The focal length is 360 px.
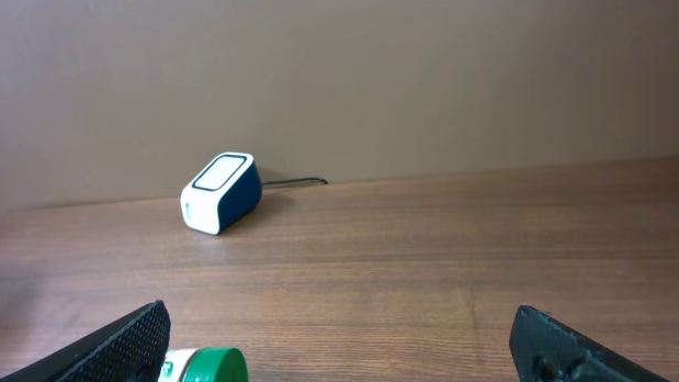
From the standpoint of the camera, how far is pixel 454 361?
28.8 cm

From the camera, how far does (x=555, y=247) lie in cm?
39.6

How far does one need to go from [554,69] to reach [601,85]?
73 millimetres

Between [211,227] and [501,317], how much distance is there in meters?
0.405

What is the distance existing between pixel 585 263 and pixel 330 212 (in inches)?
12.92

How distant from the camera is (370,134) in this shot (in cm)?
59.4

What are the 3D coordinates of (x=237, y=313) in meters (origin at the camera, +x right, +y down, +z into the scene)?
(-0.108, 0.130, 0.376)

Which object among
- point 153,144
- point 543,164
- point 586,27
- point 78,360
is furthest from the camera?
point 153,144

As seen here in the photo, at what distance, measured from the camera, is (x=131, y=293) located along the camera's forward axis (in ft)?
1.429

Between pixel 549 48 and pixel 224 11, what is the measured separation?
0.477 m

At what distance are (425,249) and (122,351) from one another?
38.4 cm

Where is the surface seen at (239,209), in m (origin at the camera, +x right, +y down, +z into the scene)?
(-0.156, 0.028, 0.555)

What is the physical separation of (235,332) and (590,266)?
1.203 feet

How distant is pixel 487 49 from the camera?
1.675ft

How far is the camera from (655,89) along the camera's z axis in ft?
1.662

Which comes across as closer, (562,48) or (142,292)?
(142,292)

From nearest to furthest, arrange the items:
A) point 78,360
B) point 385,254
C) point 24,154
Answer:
point 78,360 → point 385,254 → point 24,154

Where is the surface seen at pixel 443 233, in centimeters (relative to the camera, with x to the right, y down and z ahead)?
(13.3, 5.4, 45.3)

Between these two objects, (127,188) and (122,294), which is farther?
(127,188)

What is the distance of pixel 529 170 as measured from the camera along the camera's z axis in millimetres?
573

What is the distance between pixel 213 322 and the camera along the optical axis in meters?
0.370

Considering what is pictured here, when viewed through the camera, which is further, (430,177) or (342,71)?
(430,177)

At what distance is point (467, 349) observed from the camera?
0.295m
